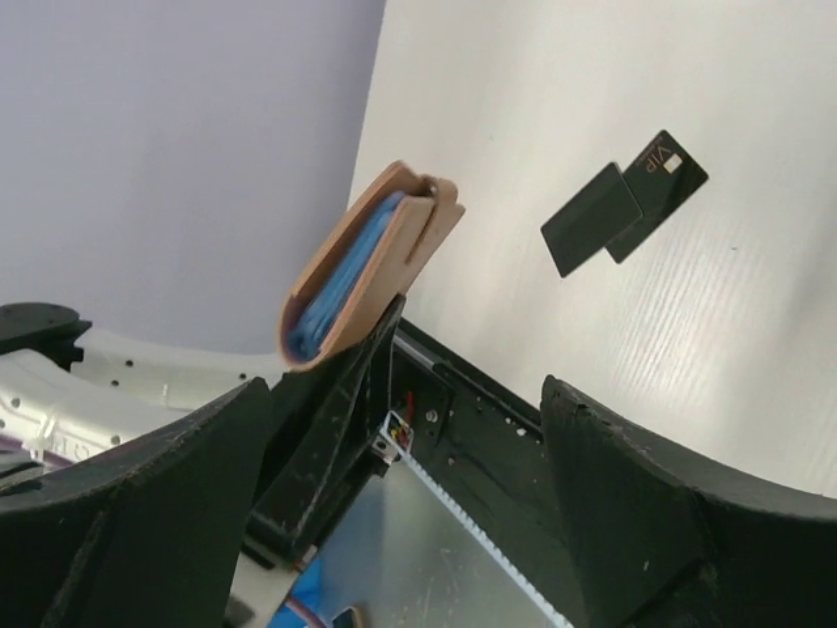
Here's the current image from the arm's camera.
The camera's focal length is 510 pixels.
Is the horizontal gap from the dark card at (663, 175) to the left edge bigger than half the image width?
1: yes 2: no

1

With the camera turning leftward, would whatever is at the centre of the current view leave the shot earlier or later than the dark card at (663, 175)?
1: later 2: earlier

1

